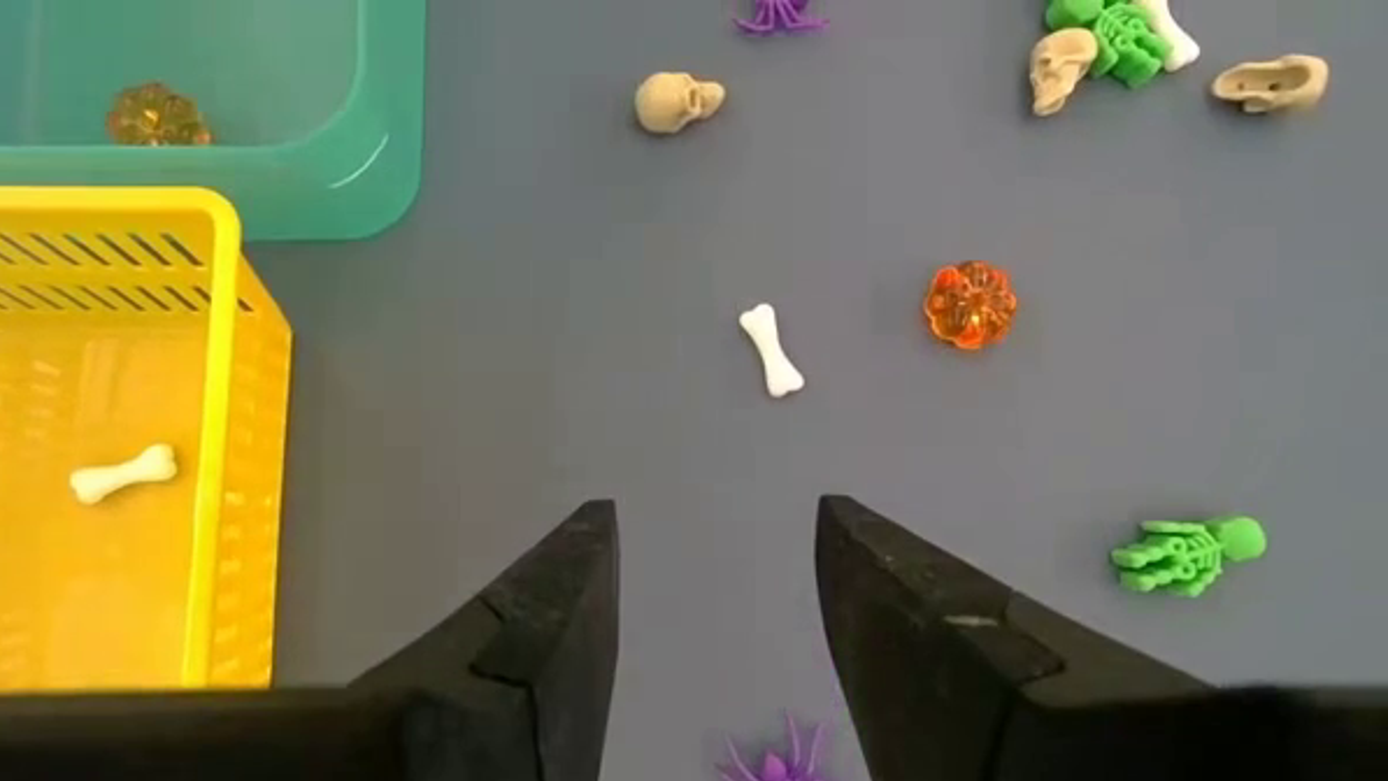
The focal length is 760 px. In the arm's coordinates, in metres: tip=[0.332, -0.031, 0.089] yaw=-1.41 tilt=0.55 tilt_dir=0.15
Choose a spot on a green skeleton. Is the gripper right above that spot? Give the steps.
Green skeleton: at (1172, 561)
Spot straight below the gripper: (676, 554)
Gap right in the image ~ 0.127 m
Gap up in the image ~ -0.002 m
Image right, in the arm's axes = (cos(yaw), sin(yaw)) = (cos(-1.41), sin(-1.41)) = (0.160, -0.987)
Image up, in the arm's axes = (-sin(yaw), cos(yaw)) = (0.987, 0.160)
Move = gap right * image right + gap up * image up = 0.127 * (0.160, -0.987) + (-0.002) * (0.987, 0.160) = (0.018, -0.126) m
New position = tip + move = (0.332, -0.031) + (0.018, -0.126) = (0.350, -0.157) m
Distance to move = sqrt(0.018**2 + (-0.126)**2) = 0.127 m
Lined up (within 0.02 m)? 0.127 >= 0.02, so no
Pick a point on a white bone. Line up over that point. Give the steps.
White bone: at (761, 321)
Spot straight below the gripper: (676, 554)
Gap right in the image ~ 0.023 m
Gap up in the image ~ 0.061 m
Image right, in the arm's axes = (cos(yaw), sin(yaw)) = (cos(-1.41), sin(-1.41)) = (0.160, -0.987)
Image up, in the arm's axes = (-sin(yaw), cos(yaw)) = (0.987, 0.160)
Move = gap right * image right + gap up * image up = 0.023 * (0.160, -0.987) + 0.061 * (0.987, 0.160) = (0.064, -0.013) m
New position = tip + move = (0.332, -0.031) + (0.064, -0.013) = (0.396, -0.044) m
Distance to move = sqrt(0.064**2 + (-0.013)**2) = 0.065 m
Lined up already (within 0.02 m)? 0.065 >= 0.02, so no
